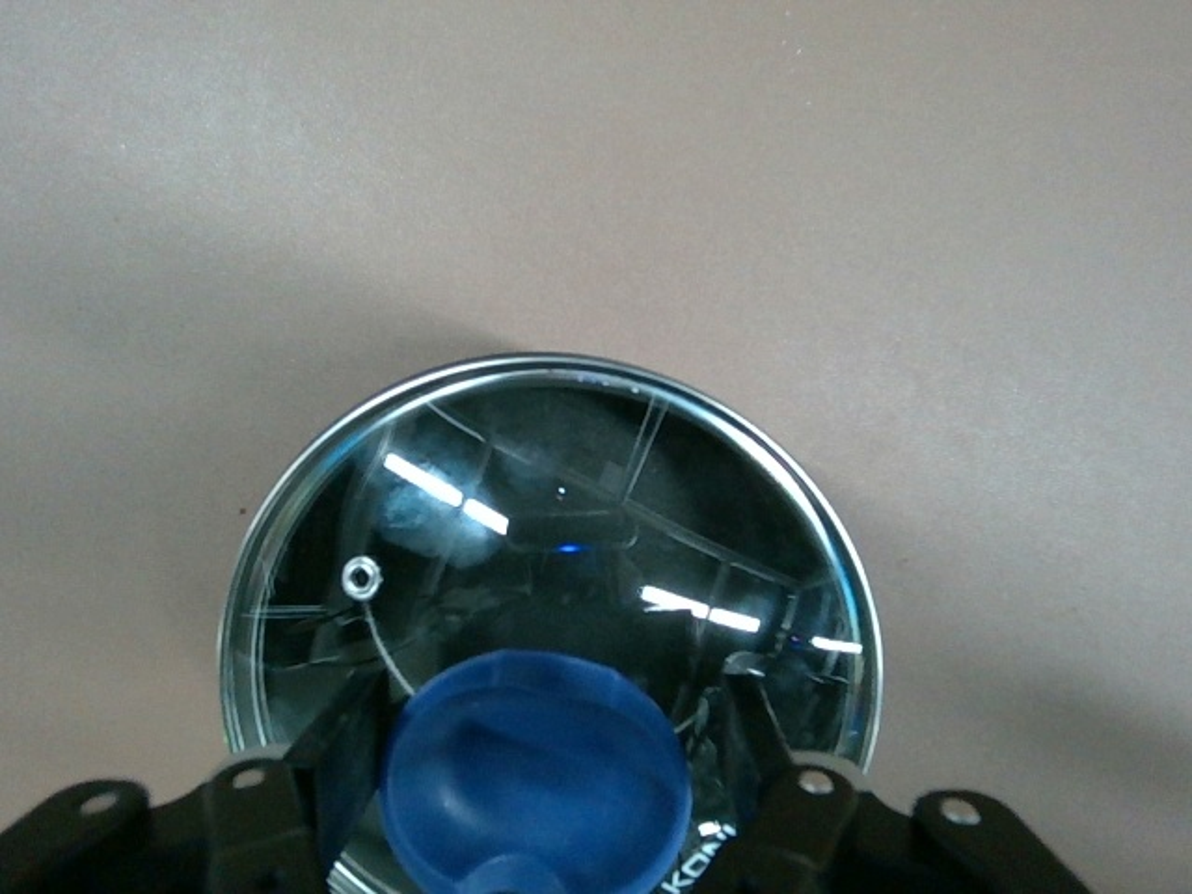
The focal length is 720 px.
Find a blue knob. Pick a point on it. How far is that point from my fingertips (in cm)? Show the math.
Where the fingertips would meet: at (556, 727), depth ≈ 16.4 cm
Blue knob: at (539, 755), depth ≈ 14.1 cm
Forward = object depth − fingertip depth = 14.1 − 16.4 = -2.3 cm
Right of the fingertips ≈ -0.2 cm
Down from the fingertips ≈ -0.3 cm
Distance = √(forward² + right² + down²) = √((-2.3)² + (-0.2)² + (-0.3)²) = 2.3 cm
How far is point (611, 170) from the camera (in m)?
0.250
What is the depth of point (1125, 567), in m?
0.264
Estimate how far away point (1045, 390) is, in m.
0.257
